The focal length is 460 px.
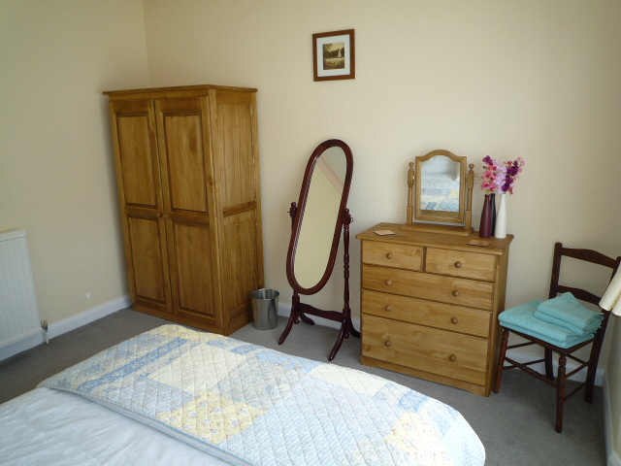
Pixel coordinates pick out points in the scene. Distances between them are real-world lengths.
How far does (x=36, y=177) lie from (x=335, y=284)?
2.27m

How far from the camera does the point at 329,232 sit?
10.6 feet

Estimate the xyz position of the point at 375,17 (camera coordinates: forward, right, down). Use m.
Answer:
(2.99, 0.41, -1.38)

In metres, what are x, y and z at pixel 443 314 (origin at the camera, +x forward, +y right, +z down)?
(2.65, 0.76, 0.46)

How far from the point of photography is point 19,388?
9.20 ft

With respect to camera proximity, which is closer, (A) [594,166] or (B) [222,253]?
(A) [594,166]

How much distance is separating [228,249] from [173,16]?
200 cm

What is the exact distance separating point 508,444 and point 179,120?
2.78m

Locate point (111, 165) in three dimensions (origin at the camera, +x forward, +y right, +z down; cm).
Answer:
(380, -163, -55)

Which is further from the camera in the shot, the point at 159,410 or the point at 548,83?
the point at 548,83

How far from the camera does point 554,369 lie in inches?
111

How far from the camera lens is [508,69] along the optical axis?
266cm

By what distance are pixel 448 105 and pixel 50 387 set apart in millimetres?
2531

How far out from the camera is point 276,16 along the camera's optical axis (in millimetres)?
3346

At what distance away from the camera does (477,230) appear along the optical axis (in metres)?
2.87

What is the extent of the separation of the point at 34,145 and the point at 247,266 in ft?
5.65

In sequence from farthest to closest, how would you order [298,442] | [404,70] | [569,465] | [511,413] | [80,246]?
[80,246]
[404,70]
[511,413]
[569,465]
[298,442]

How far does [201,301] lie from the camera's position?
351cm

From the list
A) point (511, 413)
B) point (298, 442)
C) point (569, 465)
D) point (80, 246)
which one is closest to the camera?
point (298, 442)

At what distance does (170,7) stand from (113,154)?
1287 millimetres

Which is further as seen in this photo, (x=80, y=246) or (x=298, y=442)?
(x=80, y=246)

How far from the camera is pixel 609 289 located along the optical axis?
69.7 inches

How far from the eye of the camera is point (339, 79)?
3.19 meters
